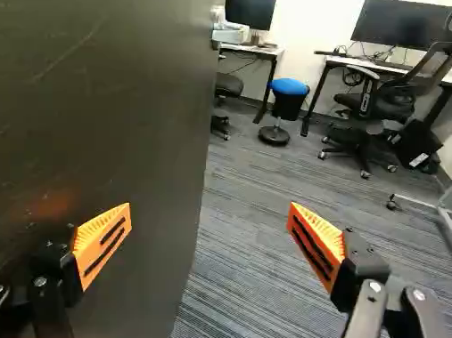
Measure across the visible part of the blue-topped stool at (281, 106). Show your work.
Physical size ≈ 60.4 cm
Edges: (267, 143), (293, 79)
Size in the image = √((293 - 267)² + (143 - 79)²) = 69 px
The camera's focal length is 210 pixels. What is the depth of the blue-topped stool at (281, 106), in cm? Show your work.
Distance from the camera = focal length · physical size / size in the image = 210 · 60.4 / 69 = 183.8 cm
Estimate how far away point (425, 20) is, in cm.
175.6
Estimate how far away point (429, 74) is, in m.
1.387
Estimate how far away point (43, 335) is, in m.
0.081
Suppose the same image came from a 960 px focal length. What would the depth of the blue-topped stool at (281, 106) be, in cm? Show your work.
Distance from the camera = focal length · physical size / size in the image = 960 · 60.4 / 69 = 840.3 cm
